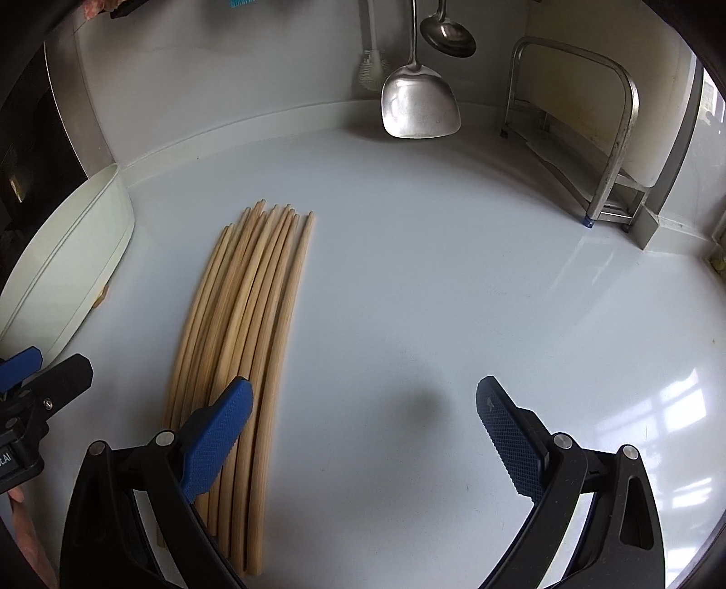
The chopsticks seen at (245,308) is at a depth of 159 mm.
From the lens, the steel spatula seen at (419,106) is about 251 mm away.
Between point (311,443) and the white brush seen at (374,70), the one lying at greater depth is the white brush seen at (374,70).
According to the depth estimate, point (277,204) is 229 mm from the camera.
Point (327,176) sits 251 mm from the camera.
